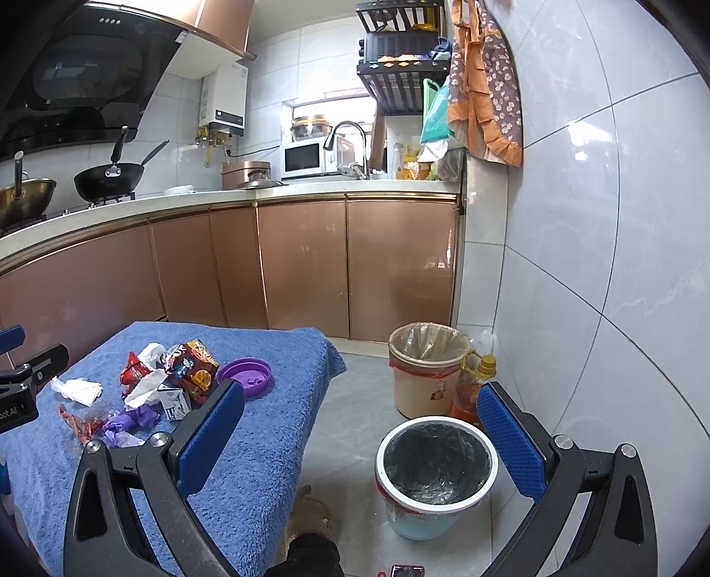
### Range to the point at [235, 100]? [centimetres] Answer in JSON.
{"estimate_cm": 130.6}

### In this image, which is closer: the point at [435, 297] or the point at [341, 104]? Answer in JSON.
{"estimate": "point at [435, 297]"}

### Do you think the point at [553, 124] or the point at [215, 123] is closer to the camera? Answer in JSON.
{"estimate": "point at [553, 124]"}

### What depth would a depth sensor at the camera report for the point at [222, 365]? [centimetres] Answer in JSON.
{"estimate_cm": 42.5}

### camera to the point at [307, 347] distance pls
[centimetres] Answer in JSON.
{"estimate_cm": 48.7}

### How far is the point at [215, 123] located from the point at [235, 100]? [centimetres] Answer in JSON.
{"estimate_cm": 26.8}

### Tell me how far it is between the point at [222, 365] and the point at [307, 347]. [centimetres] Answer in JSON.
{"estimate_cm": 15.9}

